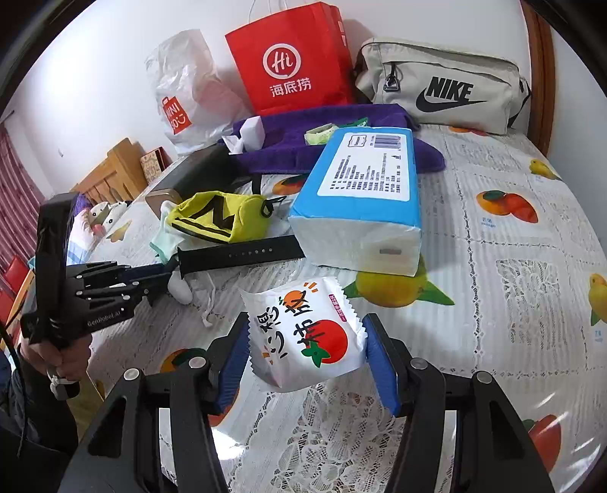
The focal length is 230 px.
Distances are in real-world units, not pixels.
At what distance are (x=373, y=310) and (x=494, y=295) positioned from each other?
0.321 feet

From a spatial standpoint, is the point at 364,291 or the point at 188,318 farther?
the point at 188,318

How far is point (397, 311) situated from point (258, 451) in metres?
0.132

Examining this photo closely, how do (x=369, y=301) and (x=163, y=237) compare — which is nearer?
(x=369, y=301)

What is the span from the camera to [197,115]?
1.374 feet

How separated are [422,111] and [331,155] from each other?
295mm

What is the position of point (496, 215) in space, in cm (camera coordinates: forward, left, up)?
(17.9, -19.2, 4.3)

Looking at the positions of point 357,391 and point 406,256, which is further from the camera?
point 406,256

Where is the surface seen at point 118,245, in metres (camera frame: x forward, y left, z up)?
(0.327, 0.352, 0.024)

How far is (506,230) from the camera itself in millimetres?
165

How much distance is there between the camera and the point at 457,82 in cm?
26.2

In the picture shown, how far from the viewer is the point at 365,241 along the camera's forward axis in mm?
150

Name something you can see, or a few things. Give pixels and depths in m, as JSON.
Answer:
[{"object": "white snack packet", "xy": [304, 333], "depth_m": 0.109}]

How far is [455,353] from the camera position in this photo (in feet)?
0.388

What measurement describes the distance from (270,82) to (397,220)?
463 millimetres

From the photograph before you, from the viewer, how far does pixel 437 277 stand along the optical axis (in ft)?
0.522

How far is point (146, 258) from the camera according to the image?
268 millimetres

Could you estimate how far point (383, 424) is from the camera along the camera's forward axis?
103 millimetres
